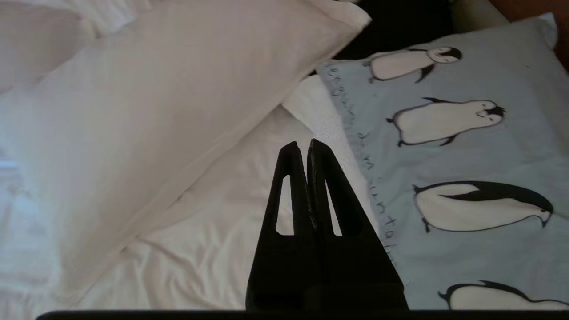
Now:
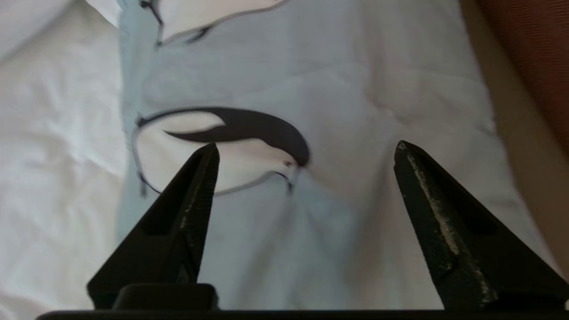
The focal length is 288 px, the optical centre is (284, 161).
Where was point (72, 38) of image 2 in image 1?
[268, 130]
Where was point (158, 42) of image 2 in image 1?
[400, 142]
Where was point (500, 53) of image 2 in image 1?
out of view
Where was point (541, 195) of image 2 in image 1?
out of view
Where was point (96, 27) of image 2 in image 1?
[281, 122]
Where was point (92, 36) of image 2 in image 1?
[281, 127]
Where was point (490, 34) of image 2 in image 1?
out of view
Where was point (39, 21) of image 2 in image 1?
[255, 121]
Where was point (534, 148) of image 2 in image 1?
out of view
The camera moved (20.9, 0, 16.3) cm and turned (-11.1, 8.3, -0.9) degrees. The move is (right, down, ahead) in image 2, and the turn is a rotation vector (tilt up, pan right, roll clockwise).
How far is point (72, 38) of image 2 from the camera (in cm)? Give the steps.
In image 1: (268, 130)
Lens distortion: small
Without the rotation = (268, 130) rotated by (11.1, -8.3, 0.9) degrees = (225, 70)
Parallax in x = 225 - 72 = 153 px
Pixels from centre = 225 - 284 = -59 px
Depth = (focal length × move right - pixels from centre × move ahead) / parallax = (288 × 20.9 - (-59) × 16.3) / 153 = (6019.2 - (-961.7)) / 153 = 6980.9 / 153 = 45.6 cm
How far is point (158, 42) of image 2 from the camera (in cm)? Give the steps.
In image 1: (400, 142)
Lens distortion: small
Without the rotation = (400, 142) rotated by (11.1, -8.3, 0.9) degrees = (357, 88)
Parallax in x = 357 - 158 = 199 px
Pixels from centre = 357 - 284 = 73 px
Depth = (focal length × move right - pixels from centre × move ahead) / parallax = (288 × 20.9 - 73 × 16.3) / 199 = (6019.2 - 1189.9) / 199 = 4829.3 / 199 = 24.3 cm
